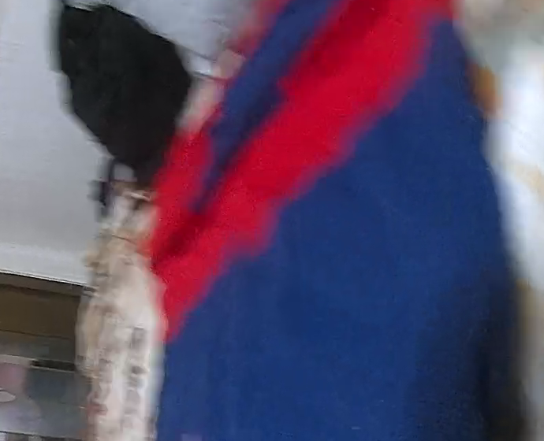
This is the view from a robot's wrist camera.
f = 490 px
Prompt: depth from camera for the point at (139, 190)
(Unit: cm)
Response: In camera coordinates, the point at (139, 190) has a depth of 85.0 centimeters.

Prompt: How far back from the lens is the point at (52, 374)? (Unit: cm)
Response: The distance from the camera to the point at (52, 374) is 142.3 centimeters.

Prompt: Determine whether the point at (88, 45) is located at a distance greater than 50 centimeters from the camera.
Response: Yes.

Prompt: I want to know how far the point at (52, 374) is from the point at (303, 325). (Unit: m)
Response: As the crow flies, the point at (52, 374) to the point at (303, 325) is 1.472 meters.

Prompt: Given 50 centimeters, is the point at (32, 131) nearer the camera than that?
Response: No.

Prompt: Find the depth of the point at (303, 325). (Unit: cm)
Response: From the lens, the point at (303, 325) is about 21.8 centimeters away.

